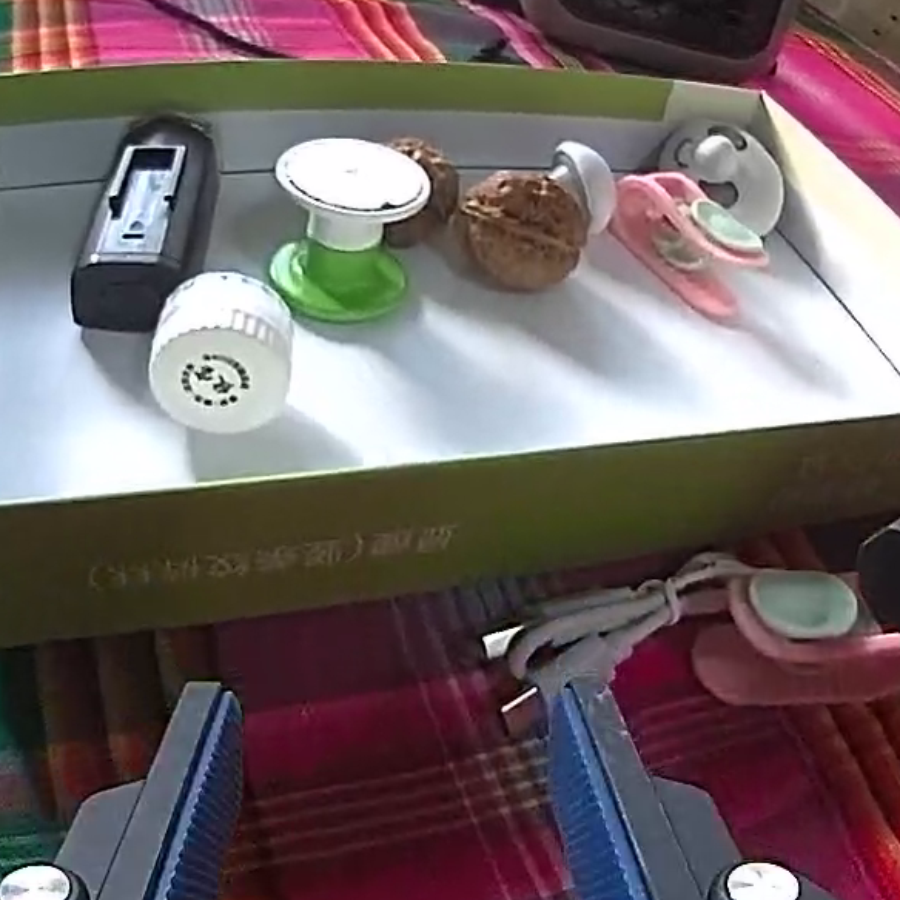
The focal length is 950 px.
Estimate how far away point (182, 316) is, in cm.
17.0
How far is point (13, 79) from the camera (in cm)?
21.2
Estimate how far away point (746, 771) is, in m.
0.155
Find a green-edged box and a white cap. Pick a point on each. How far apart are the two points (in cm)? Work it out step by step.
Green-edged box: pixel (165, 524), depth ≈ 13.3 cm
White cap: pixel (225, 324), depth ≈ 16.8 cm
Offset in the image plane ≈ 3.4 cm
Depth offset = 16.8 - 13.3 = 3.5 cm
Distance = sqrt(offset in the image plane^2 + depth offset^2) = sqrt(3.4^2 + 3.5^2) = 4.9 cm
